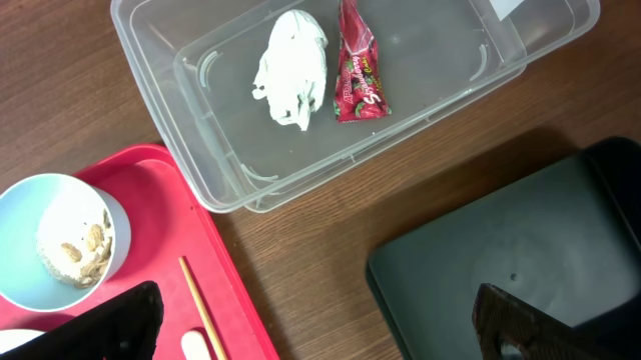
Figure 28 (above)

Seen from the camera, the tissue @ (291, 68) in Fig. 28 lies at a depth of 30.0 cm.
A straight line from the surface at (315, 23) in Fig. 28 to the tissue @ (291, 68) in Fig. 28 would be 4.7 cm long.
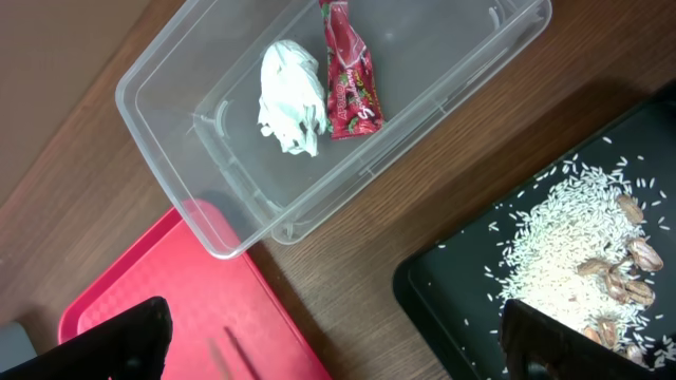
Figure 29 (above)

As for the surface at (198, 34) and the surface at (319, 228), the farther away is the surface at (319, 228).
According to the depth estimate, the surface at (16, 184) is 48.0 cm from the camera.
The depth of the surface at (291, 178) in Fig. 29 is 34.9 cm.
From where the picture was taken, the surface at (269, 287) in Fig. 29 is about 35.4 cm away.
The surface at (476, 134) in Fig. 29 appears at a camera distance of 29.9 cm.
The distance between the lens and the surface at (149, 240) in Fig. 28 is 32.2 cm.
